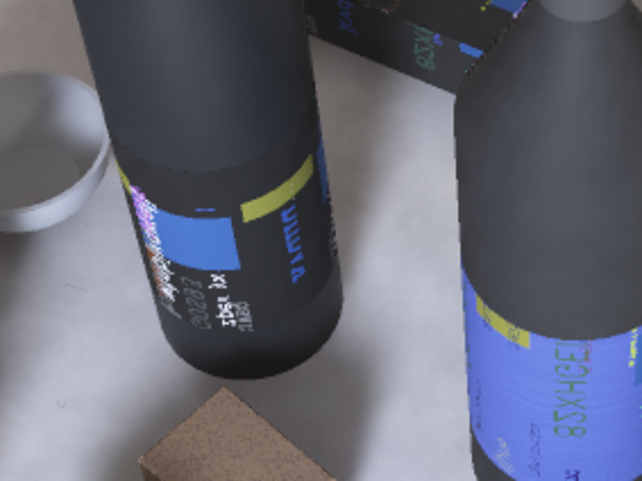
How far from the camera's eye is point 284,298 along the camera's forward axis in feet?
2.795

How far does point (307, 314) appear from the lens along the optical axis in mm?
873

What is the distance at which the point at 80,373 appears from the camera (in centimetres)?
90.5

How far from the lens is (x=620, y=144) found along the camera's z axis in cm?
63.5

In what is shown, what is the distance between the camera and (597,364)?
0.720 m

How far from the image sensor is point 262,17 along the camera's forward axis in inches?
28.25

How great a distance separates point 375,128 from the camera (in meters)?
0.977

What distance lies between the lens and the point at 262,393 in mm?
889
